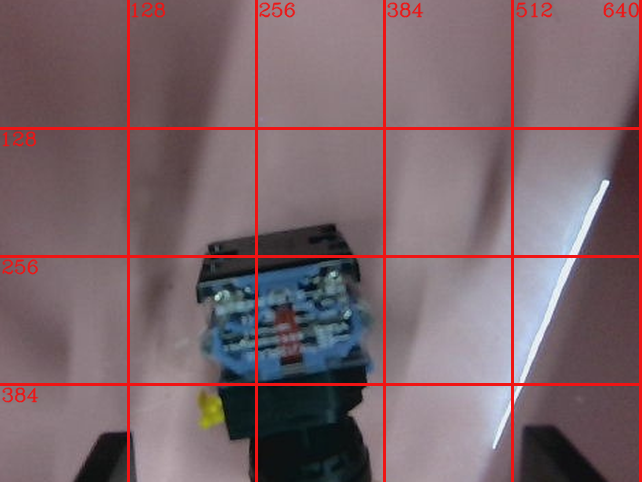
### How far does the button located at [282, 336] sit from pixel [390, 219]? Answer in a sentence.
distance from pixel [390, 219] to the button located at [282, 336] is roughly 45 millimetres

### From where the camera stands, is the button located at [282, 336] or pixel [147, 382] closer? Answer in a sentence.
Between the button located at [282, 336] and pixel [147, 382], the one that comes first in depth is the button located at [282, 336].

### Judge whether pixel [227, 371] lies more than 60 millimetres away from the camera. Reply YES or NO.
YES.

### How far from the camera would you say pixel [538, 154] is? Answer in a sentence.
Pixel [538, 154] appears at a camera distance of 160 millimetres.

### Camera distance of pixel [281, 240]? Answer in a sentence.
The depth of pixel [281, 240] is 148 millimetres.

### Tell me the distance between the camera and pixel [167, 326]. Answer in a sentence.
The photo places pixel [167, 326] at a depth of 161 millimetres.

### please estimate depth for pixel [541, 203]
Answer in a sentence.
The photo places pixel [541, 203] at a depth of 164 millimetres.

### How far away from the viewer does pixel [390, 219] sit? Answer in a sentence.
By my estimate, pixel [390, 219] is 160 millimetres from the camera.

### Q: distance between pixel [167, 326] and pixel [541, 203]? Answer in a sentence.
Taking depth into account, pixel [167, 326] and pixel [541, 203] are 100 millimetres apart.

